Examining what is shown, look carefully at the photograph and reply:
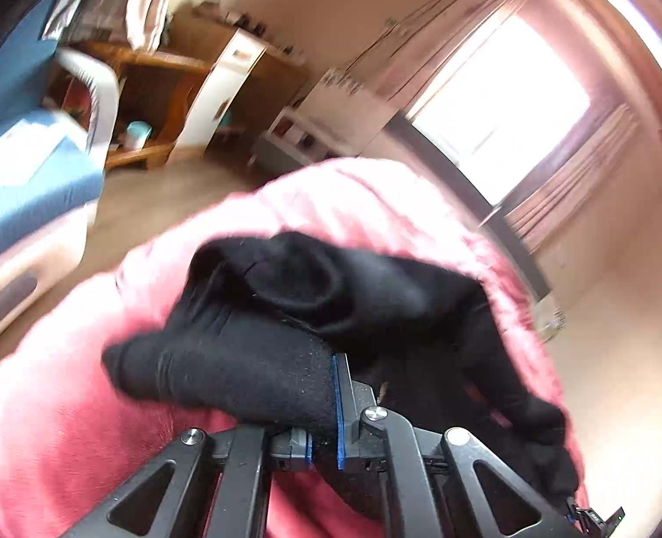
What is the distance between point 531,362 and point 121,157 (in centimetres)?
178.0

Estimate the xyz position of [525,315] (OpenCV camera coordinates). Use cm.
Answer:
(133.2, 28.9, 144.6)

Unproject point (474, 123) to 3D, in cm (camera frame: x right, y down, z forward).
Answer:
(110.7, -113.6, 161.9)

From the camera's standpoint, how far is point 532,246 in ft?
5.625

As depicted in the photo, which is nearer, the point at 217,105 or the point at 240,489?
the point at 240,489

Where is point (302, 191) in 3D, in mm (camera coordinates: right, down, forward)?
(-46, -127, 420)

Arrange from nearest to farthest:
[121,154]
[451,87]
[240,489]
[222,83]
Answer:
[240,489], [121,154], [222,83], [451,87]

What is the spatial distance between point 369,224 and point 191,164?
1229mm

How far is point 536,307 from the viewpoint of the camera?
1872 mm

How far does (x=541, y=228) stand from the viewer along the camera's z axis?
1625 mm

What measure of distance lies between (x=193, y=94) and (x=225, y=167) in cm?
54.5

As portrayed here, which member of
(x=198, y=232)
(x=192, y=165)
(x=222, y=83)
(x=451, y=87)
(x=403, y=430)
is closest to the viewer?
(x=403, y=430)

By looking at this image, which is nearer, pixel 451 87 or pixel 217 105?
pixel 217 105

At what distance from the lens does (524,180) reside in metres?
1.556

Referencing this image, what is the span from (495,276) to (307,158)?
1.342 metres

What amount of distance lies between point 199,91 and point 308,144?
2.773ft

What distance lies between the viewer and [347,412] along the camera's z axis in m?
0.076

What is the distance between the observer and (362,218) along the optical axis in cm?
45.2

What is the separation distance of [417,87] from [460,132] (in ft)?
1.631

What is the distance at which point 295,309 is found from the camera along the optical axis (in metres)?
0.137

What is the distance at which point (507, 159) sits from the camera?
64.66 inches

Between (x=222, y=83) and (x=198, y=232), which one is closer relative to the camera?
(x=198, y=232)

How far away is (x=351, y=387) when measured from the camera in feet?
0.294
